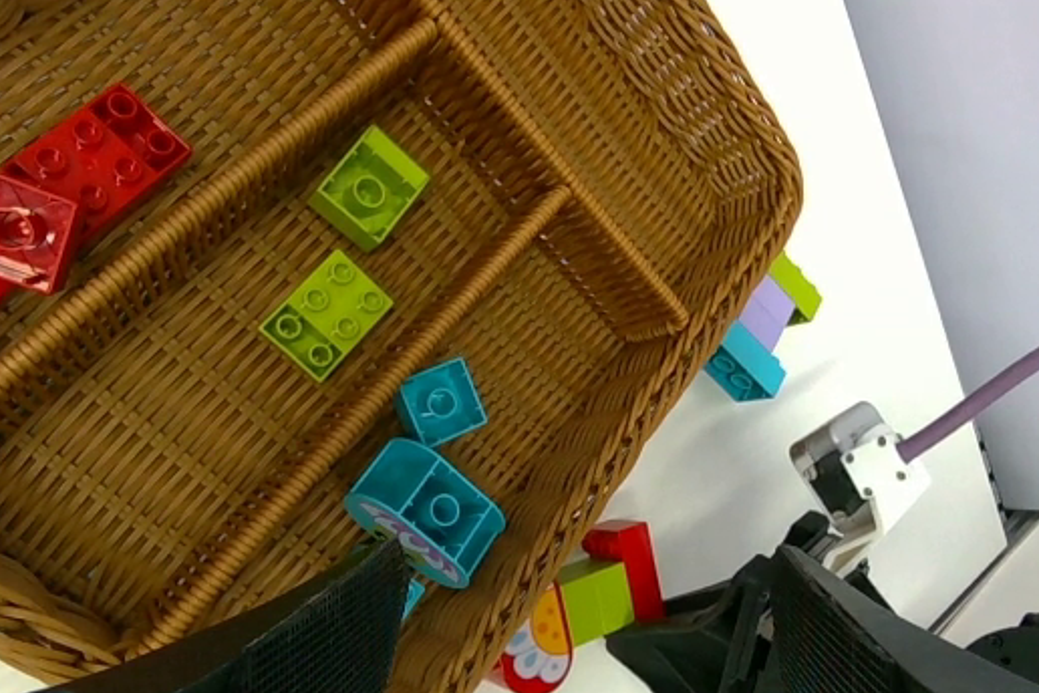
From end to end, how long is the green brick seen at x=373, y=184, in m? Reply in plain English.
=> The longest side of the green brick seen at x=373, y=184 is approximately 0.044 m.
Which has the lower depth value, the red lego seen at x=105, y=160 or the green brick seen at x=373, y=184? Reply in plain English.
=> Looking at the red lego seen at x=105, y=160 and the green brick seen at x=373, y=184, the camera sits closer to the red lego.
